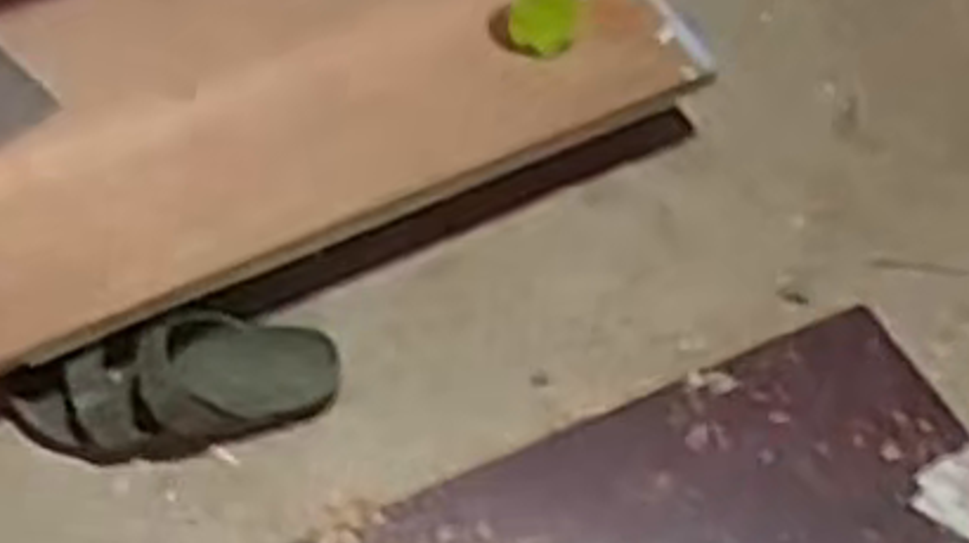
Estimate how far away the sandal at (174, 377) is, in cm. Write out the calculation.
Opposite edges: (23, 433), (332, 338)
Actual size ≈ 28.7 cm
Size in the image = √((332 − 23)² + (433 − 338)²) = 323 px
Focal length ≈ 1630 px
Depth = focal length × actual size / size in the image = 1630 × 28.7 / 323 = 144.8 cm
